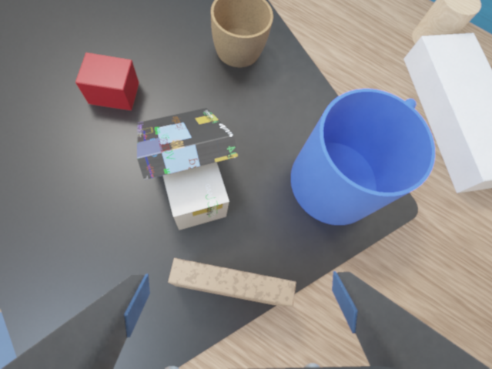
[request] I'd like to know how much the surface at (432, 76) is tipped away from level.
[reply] approximately 90 deg
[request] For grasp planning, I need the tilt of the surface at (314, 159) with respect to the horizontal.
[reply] approximately 90 deg
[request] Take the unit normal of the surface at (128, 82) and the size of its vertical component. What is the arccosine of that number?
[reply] approximately 88 deg
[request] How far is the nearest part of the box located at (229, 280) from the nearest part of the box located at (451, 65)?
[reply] approximately 20.7 centimetres
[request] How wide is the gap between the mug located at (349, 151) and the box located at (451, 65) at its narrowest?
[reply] approximately 6.5 centimetres
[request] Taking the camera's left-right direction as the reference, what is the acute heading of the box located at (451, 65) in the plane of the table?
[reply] approximately 80 deg
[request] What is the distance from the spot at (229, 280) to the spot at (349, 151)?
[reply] approximately 18.5 centimetres
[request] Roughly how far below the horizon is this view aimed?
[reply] approximately 69 deg
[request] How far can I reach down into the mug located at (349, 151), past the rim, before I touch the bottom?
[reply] approximately 8.6 centimetres
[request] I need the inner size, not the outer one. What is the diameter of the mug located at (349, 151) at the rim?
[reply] approximately 8.2 centimetres
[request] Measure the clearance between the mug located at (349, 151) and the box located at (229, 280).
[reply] approximately 7.0 centimetres
